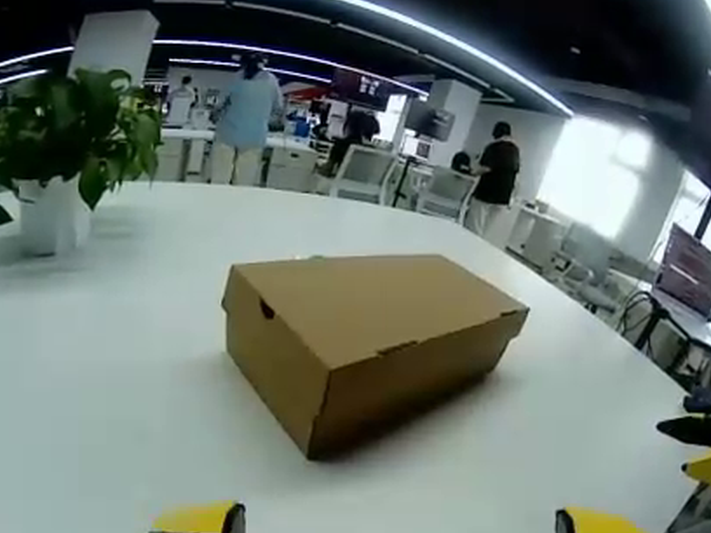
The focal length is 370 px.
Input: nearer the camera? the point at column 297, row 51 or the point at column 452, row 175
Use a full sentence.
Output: In the depth comparison of the point at column 297, row 51 and the point at column 452, row 175, the closer one is the point at column 452, row 175.
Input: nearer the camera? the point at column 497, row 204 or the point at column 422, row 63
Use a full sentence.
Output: In the depth comparison of the point at column 497, row 204 and the point at column 422, row 63, the closer one is the point at column 497, row 204.
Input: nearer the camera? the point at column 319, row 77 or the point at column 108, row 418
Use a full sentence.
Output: In the depth comparison of the point at column 319, row 77 and the point at column 108, row 418, the closer one is the point at column 108, row 418.
